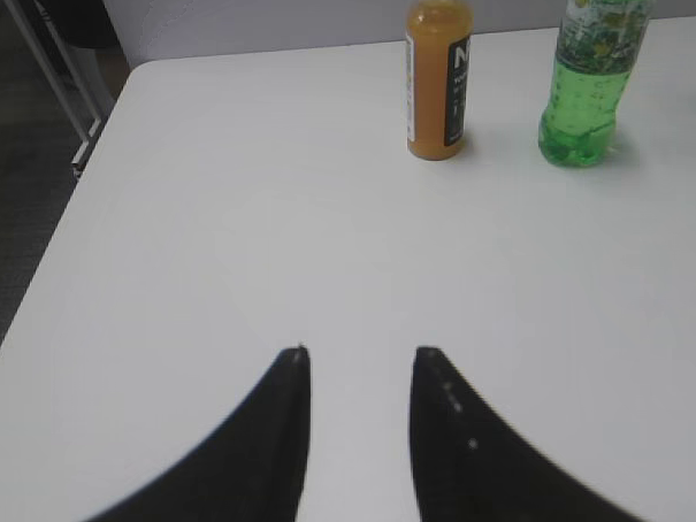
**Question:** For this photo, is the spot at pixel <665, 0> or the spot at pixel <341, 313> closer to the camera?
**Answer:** the spot at pixel <341, 313>

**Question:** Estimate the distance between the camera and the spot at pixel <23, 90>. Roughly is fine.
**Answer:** 1975 millimeters

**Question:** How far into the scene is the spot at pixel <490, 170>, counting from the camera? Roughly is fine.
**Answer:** 483 millimeters

